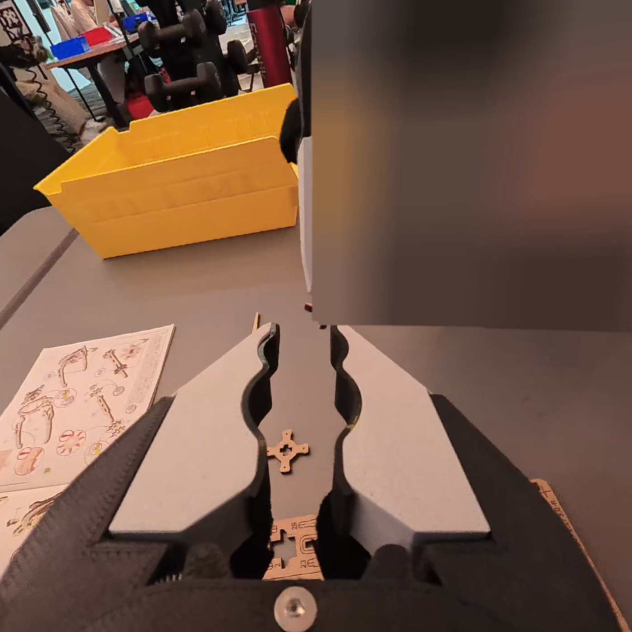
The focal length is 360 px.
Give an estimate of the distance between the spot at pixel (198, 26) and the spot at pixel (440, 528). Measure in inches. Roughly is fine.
~44 inches.
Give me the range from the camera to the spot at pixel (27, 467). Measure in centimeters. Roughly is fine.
~25 centimeters.
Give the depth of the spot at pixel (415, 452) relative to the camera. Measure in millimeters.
~76 millimeters.
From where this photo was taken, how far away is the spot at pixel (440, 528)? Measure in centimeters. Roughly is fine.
~6 centimeters.
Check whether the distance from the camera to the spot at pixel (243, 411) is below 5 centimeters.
Nope.
